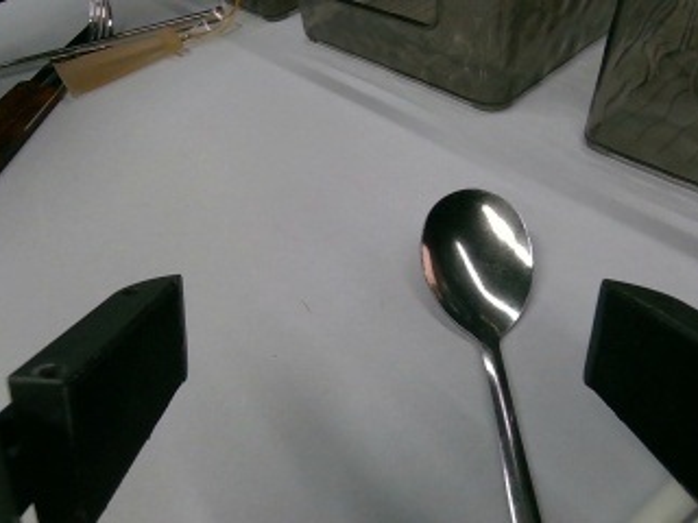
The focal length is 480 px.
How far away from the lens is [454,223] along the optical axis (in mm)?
157

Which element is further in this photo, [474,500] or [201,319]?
[201,319]

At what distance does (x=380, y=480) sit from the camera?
0.123 metres

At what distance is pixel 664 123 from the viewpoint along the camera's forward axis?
16.7 cm

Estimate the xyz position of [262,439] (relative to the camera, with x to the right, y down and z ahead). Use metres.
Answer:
(-0.025, 0.051, 0.135)

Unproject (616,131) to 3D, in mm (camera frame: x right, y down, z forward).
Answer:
(102, -50, 183)

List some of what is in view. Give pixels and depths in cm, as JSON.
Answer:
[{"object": "spoon", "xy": [480, 271], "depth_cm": 15.1}]

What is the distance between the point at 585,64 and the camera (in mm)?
233

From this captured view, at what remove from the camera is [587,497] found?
0.115 meters

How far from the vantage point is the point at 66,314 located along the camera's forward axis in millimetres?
178

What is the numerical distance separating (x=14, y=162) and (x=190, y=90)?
105 millimetres

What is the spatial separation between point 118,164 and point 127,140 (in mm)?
21

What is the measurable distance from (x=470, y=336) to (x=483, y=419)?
26 millimetres

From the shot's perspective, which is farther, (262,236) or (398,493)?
(262,236)

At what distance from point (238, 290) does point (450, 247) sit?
7.7 centimetres

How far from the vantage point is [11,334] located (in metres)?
0.175

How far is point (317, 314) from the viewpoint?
0.526 feet

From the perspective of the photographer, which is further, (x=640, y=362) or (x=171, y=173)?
(x=171, y=173)
